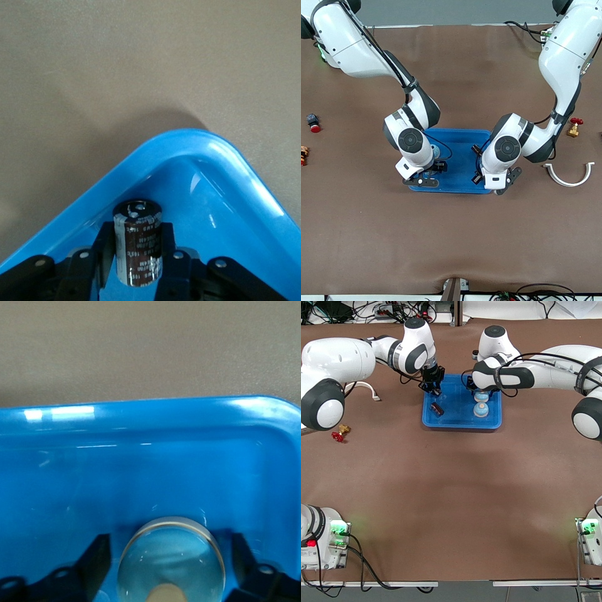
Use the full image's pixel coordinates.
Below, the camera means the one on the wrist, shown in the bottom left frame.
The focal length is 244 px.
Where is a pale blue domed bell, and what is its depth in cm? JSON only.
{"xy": [171, 554], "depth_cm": 12.2}
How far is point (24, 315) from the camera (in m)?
0.140
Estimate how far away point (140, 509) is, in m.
0.154
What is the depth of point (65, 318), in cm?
13.9
